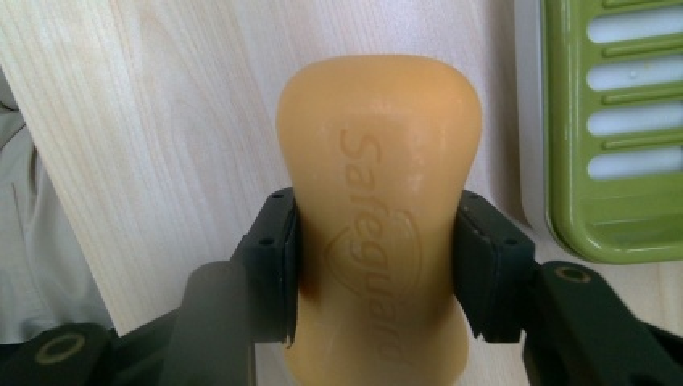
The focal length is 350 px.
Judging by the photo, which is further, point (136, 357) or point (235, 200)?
point (235, 200)

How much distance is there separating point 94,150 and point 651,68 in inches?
9.24

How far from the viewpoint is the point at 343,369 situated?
0.286ft

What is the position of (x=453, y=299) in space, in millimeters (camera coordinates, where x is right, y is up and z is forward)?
(28, -27, 88)

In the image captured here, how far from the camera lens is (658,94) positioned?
0.13 metres

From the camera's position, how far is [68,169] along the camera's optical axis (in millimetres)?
162

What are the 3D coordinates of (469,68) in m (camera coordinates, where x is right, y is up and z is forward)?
(0.052, 0.051, 0.142)

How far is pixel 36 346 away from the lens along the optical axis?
2.11 inches

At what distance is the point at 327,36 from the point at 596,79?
0.349 feet

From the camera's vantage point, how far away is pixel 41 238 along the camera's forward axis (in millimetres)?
267

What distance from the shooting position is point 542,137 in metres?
0.12

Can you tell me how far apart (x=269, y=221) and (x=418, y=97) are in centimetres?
4.3

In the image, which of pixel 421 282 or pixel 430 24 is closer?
pixel 421 282

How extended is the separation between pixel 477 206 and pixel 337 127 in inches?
1.62

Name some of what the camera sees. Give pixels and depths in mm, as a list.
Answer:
- dish [620,131]: 137 mm

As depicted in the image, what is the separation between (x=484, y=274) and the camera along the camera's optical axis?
2.86 inches

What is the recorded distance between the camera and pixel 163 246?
0.17 meters

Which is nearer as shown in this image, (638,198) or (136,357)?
(136,357)
